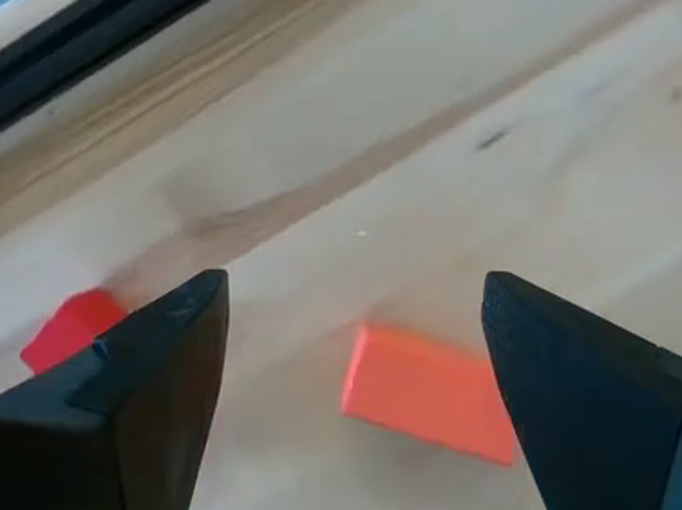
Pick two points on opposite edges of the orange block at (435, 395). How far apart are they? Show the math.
Actual size ≈ 3.4 cm
Edge pixels: (422, 438), (451, 348)
Size in the image = √((451 - 422)² + (438 - 348)²) = 95 px
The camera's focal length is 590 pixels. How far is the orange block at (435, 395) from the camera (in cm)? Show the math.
Distance from the camera = focal length · actual size / size in the image = 590 · 3.4 / 95 = 21.1 cm
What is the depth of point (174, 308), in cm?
8.6
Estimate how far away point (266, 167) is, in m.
0.23
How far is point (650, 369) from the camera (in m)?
0.07
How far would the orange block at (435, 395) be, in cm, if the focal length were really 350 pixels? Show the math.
Distance from the camera = focal length · actual size / size in the image = 350 · 3.4 / 95 = 12.5 cm
